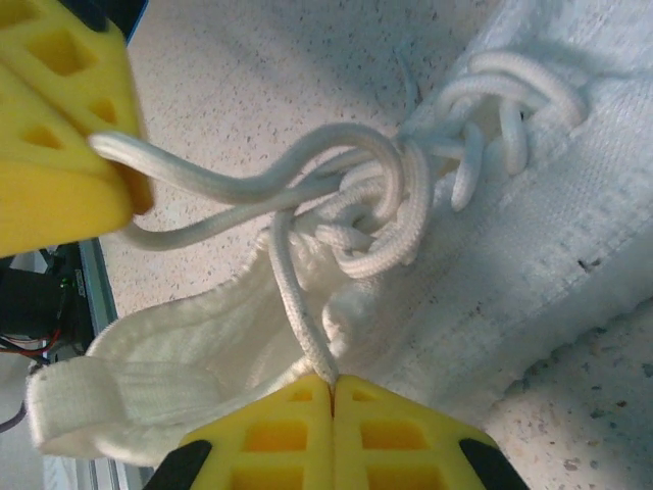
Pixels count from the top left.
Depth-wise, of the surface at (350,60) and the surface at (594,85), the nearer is the surface at (594,85).
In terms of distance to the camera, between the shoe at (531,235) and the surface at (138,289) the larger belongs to the surface at (138,289).
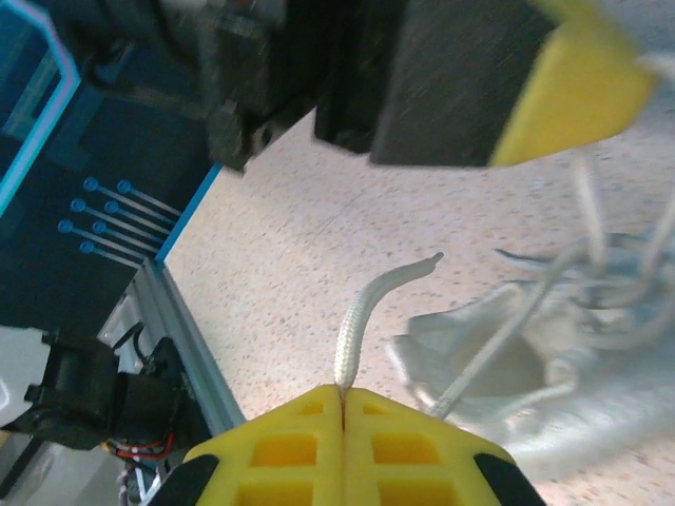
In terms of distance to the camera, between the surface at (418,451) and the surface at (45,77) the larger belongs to the surface at (45,77).
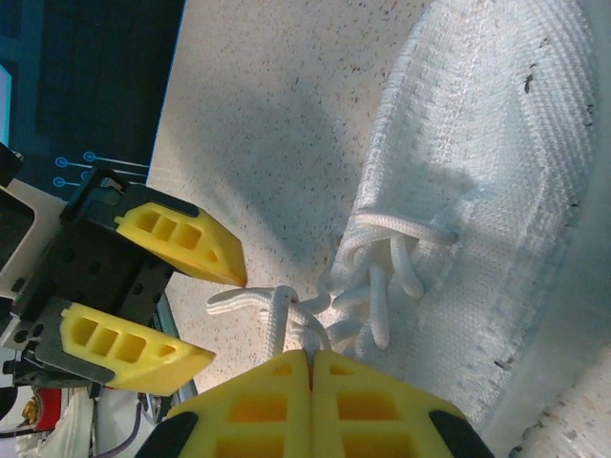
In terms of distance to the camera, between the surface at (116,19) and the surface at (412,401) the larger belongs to the surface at (116,19).
